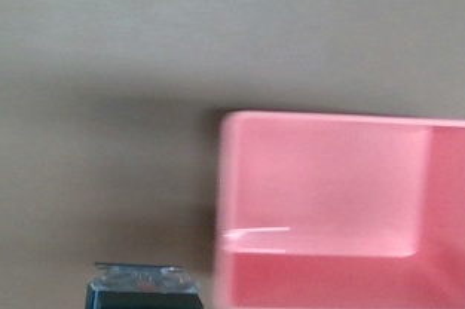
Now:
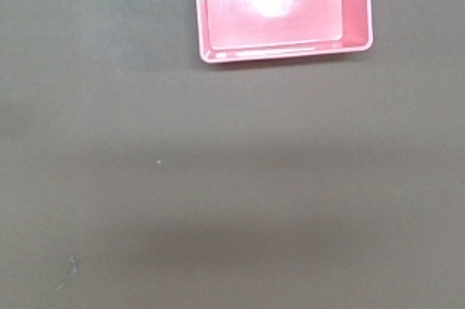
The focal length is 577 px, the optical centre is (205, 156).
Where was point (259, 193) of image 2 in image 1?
out of view
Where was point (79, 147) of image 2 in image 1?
out of view
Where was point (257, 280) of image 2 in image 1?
out of view
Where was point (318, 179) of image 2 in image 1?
out of view
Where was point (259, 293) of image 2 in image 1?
out of view
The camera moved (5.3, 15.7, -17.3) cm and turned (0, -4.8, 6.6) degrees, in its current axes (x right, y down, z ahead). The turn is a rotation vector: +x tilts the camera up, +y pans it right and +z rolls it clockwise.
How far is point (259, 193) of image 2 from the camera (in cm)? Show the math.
Match in image 1: out of view, so can't triangulate
Estimated depth ≈ 57.2 cm
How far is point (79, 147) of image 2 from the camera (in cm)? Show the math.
Match in image 1: out of view, so can't triangulate
Estimated depth ≈ 56.5 cm
